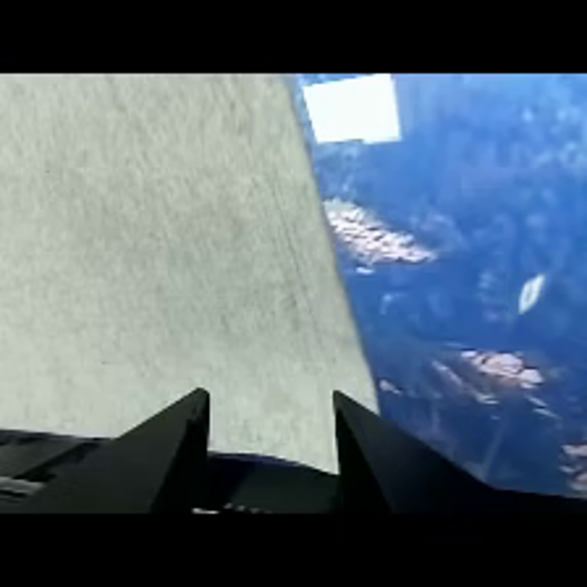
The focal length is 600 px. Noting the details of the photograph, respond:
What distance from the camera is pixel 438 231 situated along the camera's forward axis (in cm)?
21.6

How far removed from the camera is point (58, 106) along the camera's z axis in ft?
0.840

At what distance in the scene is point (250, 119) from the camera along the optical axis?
0.225 m

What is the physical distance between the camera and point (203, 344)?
0.289m

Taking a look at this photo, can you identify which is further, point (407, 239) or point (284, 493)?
point (284, 493)

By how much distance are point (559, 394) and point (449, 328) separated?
4.7cm

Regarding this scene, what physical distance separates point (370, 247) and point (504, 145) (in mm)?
58

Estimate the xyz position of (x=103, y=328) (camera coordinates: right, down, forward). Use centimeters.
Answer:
(-7.8, 0.2, 31.1)

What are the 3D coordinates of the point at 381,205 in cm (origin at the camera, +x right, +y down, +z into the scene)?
(4.6, -4.4, 22.0)

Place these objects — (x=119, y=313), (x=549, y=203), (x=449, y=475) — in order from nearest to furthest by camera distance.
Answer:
(x=449, y=475)
(x=549, y=203)
(x=119, y=313)

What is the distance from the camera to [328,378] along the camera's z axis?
0.268 meters

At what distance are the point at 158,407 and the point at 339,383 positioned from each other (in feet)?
0.352

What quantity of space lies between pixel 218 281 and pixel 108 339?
81mm

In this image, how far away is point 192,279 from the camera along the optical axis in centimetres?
27.2

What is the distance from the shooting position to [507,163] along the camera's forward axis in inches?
7.72

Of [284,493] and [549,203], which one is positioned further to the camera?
[284,493]

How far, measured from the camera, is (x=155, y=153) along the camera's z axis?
0.248 m

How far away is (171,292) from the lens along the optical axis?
0.281 m

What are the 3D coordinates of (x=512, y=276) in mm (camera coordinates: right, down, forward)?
(91, -18, 213)

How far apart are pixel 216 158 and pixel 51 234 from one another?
0.335ft

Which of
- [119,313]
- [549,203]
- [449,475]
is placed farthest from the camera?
[119,313]
